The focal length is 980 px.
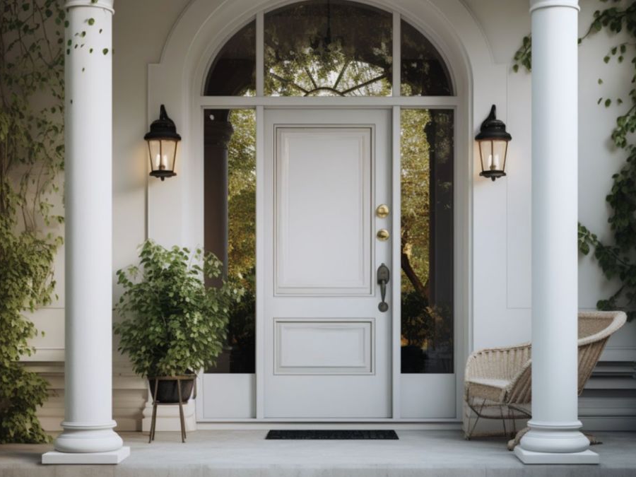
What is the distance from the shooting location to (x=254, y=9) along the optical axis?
688 cm

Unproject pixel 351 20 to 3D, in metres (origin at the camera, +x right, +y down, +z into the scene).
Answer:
(0.24, -1.54, 6.94)

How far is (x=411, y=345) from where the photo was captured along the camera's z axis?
22.4 feet

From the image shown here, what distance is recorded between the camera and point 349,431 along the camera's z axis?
6602mm

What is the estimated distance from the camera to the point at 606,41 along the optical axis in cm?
660

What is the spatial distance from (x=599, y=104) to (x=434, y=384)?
221 centimetres

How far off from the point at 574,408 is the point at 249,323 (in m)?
2.46

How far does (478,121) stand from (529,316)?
136 cm

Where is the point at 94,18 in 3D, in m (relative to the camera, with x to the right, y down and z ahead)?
(-1.24, -1.23, 5.50)

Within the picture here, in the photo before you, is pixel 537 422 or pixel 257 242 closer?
pixel 537 422

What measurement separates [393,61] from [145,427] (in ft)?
9.92

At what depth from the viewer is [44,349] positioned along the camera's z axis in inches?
260

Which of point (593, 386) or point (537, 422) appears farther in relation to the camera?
point (593, 386)

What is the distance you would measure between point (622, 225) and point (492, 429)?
63.3 inches

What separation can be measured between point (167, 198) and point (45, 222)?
823mm

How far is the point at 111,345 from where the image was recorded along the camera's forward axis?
5714mm

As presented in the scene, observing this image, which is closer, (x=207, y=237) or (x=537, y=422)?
(x=537, y=422)

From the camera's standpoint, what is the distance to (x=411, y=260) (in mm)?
6850

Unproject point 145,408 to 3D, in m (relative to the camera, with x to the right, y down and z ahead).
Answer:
(-1.15, 1.13, 6.59)

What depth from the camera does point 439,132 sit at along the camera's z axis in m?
6.90

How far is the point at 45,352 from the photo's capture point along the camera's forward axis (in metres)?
6.60
